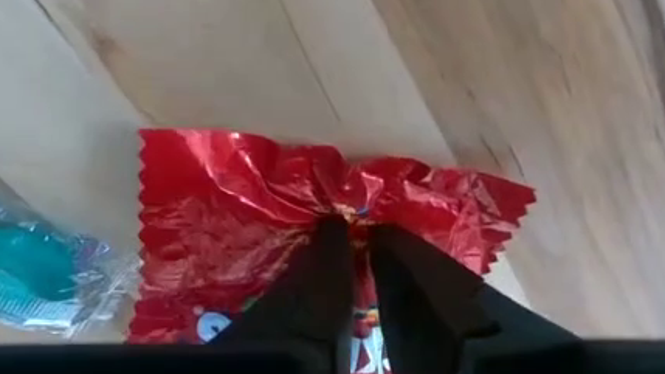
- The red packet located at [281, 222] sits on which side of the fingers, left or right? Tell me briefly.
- Compared with the jaws, the red packet located at [281, 222] is off to the left.
